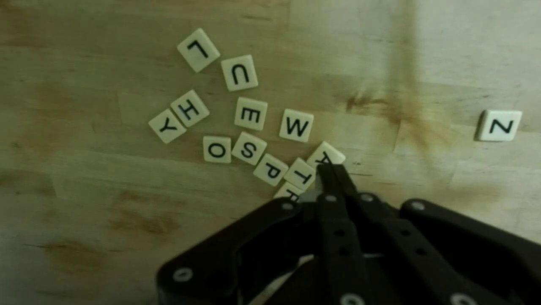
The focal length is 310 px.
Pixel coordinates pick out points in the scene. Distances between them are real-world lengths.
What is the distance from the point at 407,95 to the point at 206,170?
14.0 cm

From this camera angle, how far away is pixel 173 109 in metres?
0.198

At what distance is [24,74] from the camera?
0.203 metres

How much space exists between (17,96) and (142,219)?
120mm

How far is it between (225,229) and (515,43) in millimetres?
179

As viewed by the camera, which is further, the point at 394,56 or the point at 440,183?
the point at 440,183

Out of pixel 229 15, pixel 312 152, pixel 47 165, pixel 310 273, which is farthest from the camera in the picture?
pixel 47 165

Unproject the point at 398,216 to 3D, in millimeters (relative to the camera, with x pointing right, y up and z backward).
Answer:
(49, -24, -120)

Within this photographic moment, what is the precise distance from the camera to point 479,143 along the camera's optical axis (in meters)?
0.192

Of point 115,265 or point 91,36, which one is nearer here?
point 91,36

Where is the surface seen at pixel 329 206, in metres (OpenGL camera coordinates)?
(0.022, -0.021, -0.121)

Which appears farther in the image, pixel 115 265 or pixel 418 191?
pixel 115 265

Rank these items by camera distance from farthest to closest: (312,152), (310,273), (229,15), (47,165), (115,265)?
(115,265) > (47,165) > (312,152) > (229,15) > (310,273)

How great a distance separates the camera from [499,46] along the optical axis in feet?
0.550

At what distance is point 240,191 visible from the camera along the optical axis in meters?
0.226

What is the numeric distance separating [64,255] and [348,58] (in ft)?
0.946

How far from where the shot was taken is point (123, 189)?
23.7cm

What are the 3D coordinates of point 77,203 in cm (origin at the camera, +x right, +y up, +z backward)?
(-15.6, -3.9, -24.7)

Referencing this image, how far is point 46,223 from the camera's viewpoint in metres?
0.261

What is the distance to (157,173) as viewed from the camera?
227 millimetres

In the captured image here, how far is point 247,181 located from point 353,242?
136mm

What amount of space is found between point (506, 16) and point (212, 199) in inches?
8.23

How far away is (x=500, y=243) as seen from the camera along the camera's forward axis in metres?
0.098
